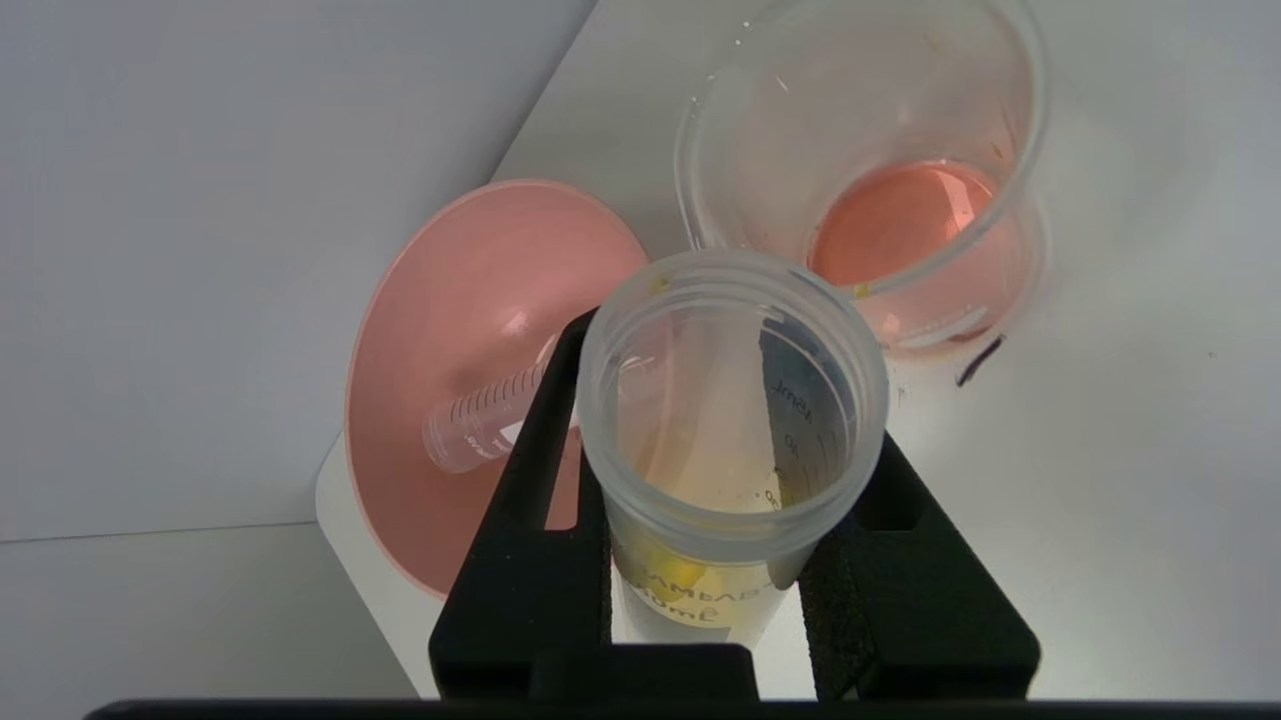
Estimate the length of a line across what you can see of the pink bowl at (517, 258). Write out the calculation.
Real span ≈ 14.6 cm
Edge pixels: (365, 518), (565, 186)
Span in the image = √((565 - 365)² + (518 - 186)²) = 388 px
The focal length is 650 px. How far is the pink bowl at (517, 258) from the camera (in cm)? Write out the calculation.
Depth = focal length · real span / span in the image = 650 · 14.6 / 388 = 24.5 cm
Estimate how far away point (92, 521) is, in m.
0.297
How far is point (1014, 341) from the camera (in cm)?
21.3
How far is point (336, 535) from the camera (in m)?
0.367
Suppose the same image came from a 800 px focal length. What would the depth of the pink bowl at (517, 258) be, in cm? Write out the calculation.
Depth = focal length · real span / span in the image = 800 · 14.6 / 388 = 30.1 cm
